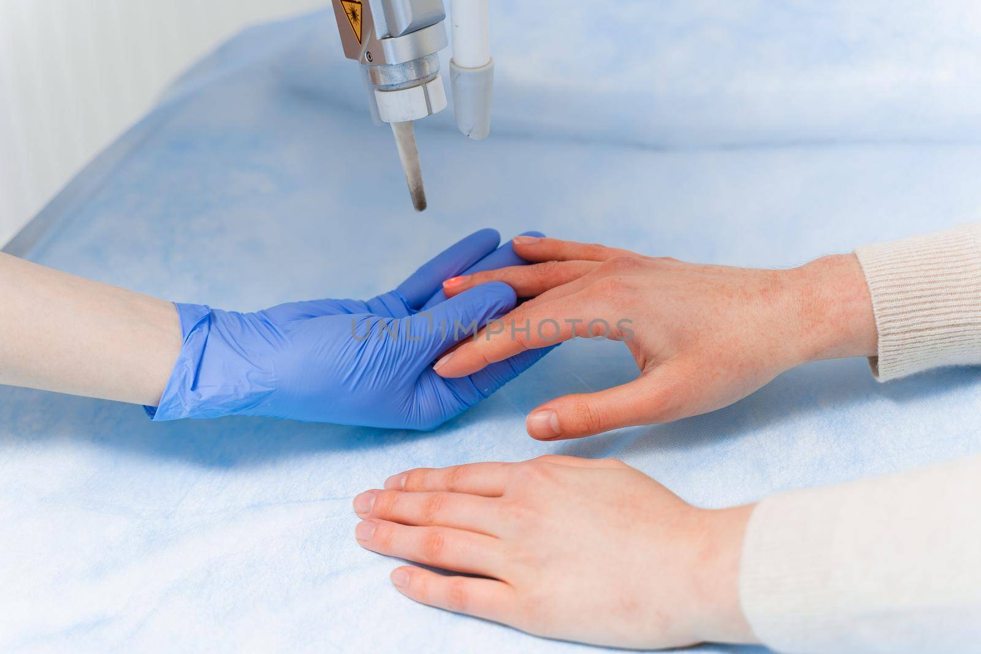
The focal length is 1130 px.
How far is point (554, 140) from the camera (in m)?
0.69
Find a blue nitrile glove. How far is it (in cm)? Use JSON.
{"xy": [347, 350], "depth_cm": 51.4}
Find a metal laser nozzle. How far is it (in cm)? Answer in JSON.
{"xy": [410, 162], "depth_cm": 49.3}
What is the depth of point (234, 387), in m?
0.50
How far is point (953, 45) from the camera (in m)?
0.69
